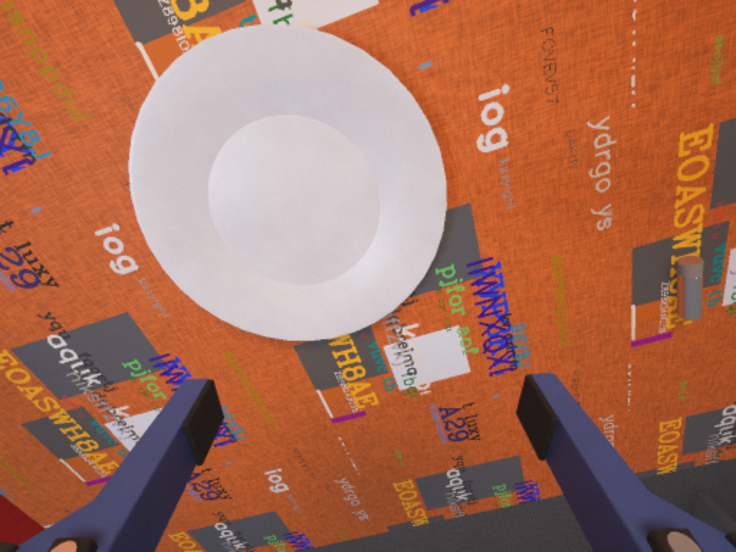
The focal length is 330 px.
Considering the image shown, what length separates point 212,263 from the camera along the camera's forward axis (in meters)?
0.30

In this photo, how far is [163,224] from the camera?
0.28m

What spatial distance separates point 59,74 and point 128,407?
0.34 meters

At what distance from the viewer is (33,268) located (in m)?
0.31

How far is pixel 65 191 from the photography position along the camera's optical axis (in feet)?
0.93

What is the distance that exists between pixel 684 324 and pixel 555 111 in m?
0.28

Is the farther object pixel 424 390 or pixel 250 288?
pixel 424 390

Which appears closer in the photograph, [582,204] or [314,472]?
[582,204]

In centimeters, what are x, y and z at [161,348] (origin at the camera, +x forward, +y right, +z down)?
(35.3, -21.9, 7.7)

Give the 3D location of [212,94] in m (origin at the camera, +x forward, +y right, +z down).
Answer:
(0.244, -0.115, -0.134)

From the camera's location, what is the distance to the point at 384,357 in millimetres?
364

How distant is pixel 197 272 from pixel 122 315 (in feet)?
0.35

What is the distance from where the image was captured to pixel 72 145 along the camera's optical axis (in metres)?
0.27

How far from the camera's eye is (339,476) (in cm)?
44.7

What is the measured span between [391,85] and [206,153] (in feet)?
0.51

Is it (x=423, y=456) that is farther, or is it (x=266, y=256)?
(x=423, y=456)

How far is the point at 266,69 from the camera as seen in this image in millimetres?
238
